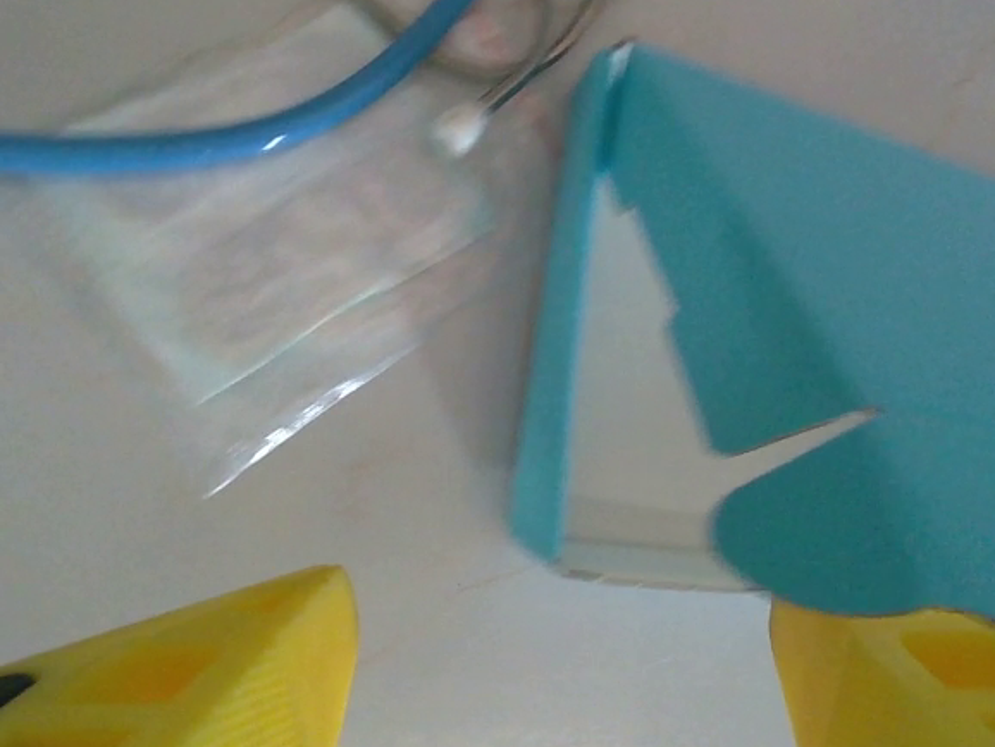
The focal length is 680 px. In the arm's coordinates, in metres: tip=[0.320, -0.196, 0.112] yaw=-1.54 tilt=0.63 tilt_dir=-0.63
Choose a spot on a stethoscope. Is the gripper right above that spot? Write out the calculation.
Stethoscope: pixel (166, 150)
Going straight down, the gripper lands at: (419, 494)
Error right in the image ≈ -0.059 m
Error up in the image ≈ 0.082 m
Image right, in the arm's axes = (cos(yaw), sin(yaw)) = (cos(-1.54), sin(-1.54)) = (0.031, -1.000)
Image up, in the arm's axes = (-sin(yaw), cos(yaw)) = (1.000, 0.031)
Move = error right × image right + error up × image up = -0.059 × (0.031, -1.000) + 0.082 × (1.000, 0.031) = (0.080, 0.062) m
New position = tip + move = (0.320, -0.196) + (0.080, 0.062) = (0.400, -0.134) m
Length of the move = √(0.080² + 0.062²) = 0.101 m
Lined up (within 0.02 m)? 0.101 ≥ 0.02, so no
